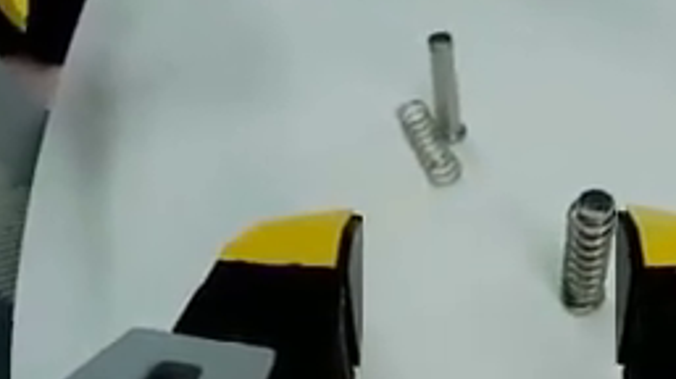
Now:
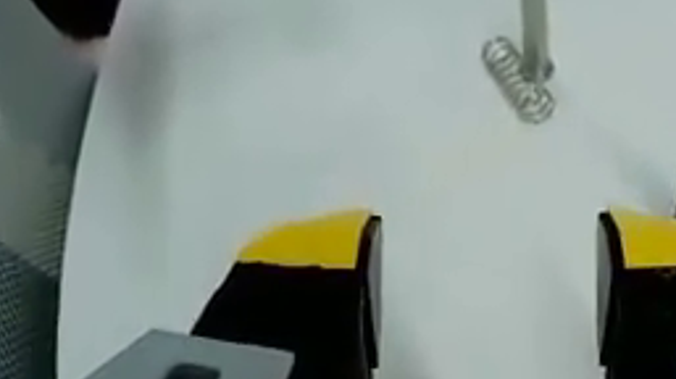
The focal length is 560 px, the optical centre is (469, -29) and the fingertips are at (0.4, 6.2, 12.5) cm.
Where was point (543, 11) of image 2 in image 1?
[453, 80]
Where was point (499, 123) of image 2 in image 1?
[412, 183]
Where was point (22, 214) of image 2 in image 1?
out of view
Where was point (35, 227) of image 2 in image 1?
out of view
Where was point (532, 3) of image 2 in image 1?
[442, 74]
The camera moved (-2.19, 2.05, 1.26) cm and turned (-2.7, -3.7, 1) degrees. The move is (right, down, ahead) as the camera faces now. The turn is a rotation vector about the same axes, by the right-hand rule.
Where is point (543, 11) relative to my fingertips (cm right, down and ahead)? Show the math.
Same point in image 1: (453, 80)
Lens distortion: small
Corrected for the turn = (453, 80) rotated by (2.7, 3.7, -1) degrees = (491, 53)
Shift in x = 491 - 543 = -52 px
Pixels from centre = 491 - 469 = 22 px
Depth = (focal length · move right - pixels from centre · move ahead) / shift = (560 · (-2.19) - 22 · 1.26) / (-52) = (-1226.4 - 27.72) / (-52) = -1254.12 / (-52) = 24.1 cm
Right of the camera = (x - centre x) · depth / focal length = (543 - 469) · 24.1 / 560 = 3.2 cm
Down from the camera = (y - centre y) · depth / focal length = (11 - (-29)) · 24.1 / 560 = 1.7 cm
Offset = (right, down, depth) - fingertips = (3.2, 1.7, 24.1) - (0.4, 6.2, 12.5) = (2.8, -4.5, 11.6) cm
Between the fingers? no
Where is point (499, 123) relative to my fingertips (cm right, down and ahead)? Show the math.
Same point in image 1: (412, 183)
Lens distortion: too large to triangulate
Estimated depth ≈ 23.9 cm
Right of the camera ≈ 1.3 cm
Down from the camera ≈ 6.7 cm
Offset = (right, down, depth) - fingertips = (1.3, 6.7, 23.9) - (0.4, 6.2, 12.5) = (0.9, 0.5, 11.4) cm
Between the fingers? no
